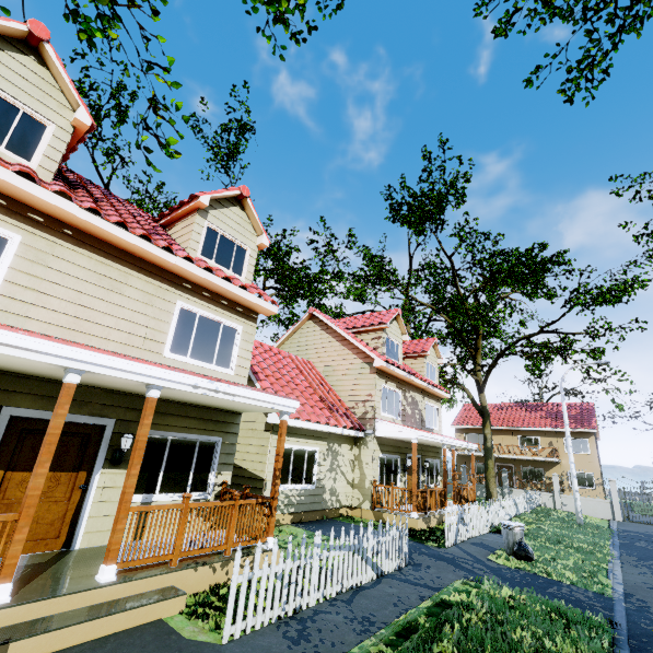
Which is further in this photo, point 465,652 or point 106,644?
point 465,652

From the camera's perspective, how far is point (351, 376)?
16330 mm

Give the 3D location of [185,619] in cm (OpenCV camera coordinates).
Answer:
(-203, 423, 508)

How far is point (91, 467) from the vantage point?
6674 mm

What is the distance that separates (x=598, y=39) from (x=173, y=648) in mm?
12160

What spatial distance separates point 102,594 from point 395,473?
13.0 m

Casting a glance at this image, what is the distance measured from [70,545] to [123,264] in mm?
5380

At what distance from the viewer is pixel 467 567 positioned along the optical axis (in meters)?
8.96

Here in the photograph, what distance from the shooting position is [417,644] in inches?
186

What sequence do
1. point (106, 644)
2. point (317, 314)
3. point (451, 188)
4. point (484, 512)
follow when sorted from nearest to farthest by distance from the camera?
point (106, 644) < point (484, 512) < point (317, 314) < point (451, 188)

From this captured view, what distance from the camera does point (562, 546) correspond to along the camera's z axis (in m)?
12.4

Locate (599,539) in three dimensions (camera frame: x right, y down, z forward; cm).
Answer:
(1173, 915, 1484)

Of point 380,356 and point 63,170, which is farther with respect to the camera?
point 380,356

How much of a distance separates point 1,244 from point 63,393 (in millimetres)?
3238

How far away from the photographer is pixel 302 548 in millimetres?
5940

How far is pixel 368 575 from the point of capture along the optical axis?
7309mm

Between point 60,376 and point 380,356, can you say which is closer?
point 60,376

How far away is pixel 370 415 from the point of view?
15110mm

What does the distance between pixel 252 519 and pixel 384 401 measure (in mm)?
9707

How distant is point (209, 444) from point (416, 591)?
5.53 metres

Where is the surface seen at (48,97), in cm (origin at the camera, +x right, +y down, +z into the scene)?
(-541, -445, 690)

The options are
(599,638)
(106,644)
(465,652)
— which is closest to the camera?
(106,644)

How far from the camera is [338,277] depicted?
32420 mm
